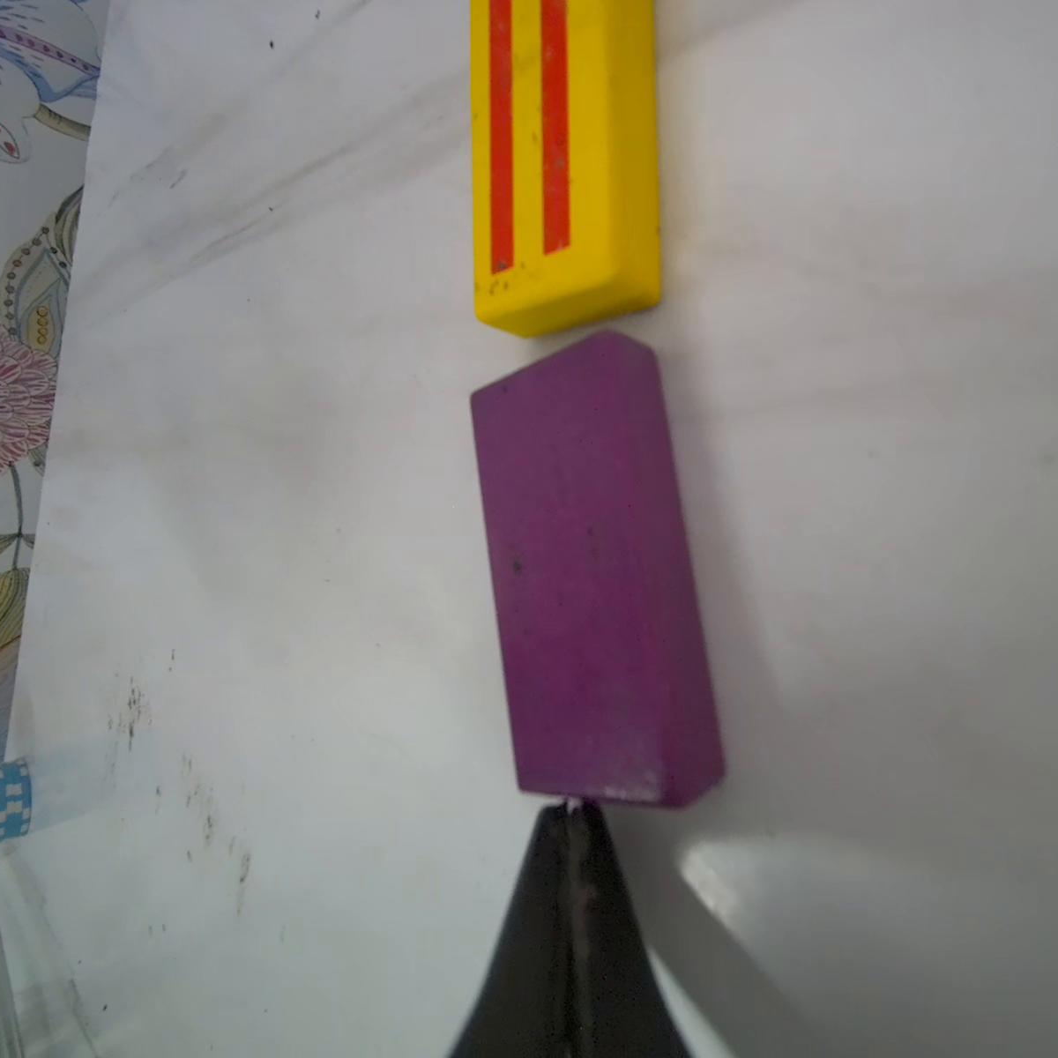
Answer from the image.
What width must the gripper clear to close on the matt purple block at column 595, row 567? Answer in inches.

1

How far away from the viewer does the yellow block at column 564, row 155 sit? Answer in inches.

3

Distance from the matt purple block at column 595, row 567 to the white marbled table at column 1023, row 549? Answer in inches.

2

